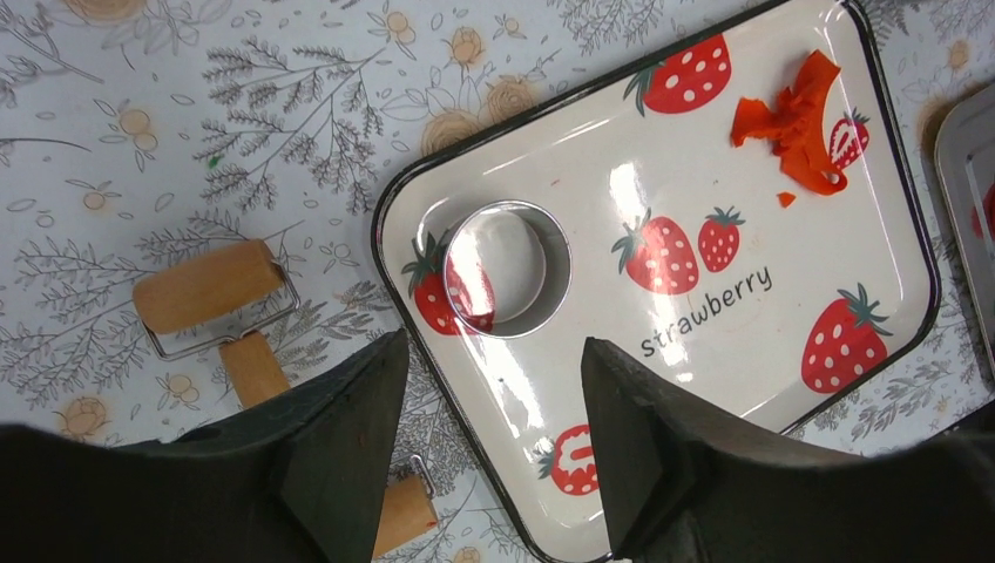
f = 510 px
### Which thirds line would the wooden roller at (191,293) have to cross the centre of the frame to reach: left or right?
right

### To place a caption next to the wooden roller outside the gap between the wooden roller and the gripper, should it sit to the right or left of the wooden roller?
left

